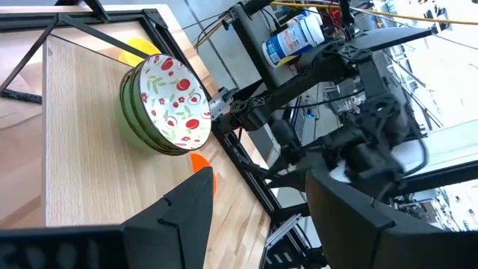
I need to line up with the patterned bowl at x=169, y=101. How far sideways? Reply in plain English. -> It comes to 10.8 cm left.
Ignoring left-right and up-down, how far ahead of the fingers along the tool axis is the patterned bowl at x=169, y=101? Reply in plain English. -> 23.0 cm forward.
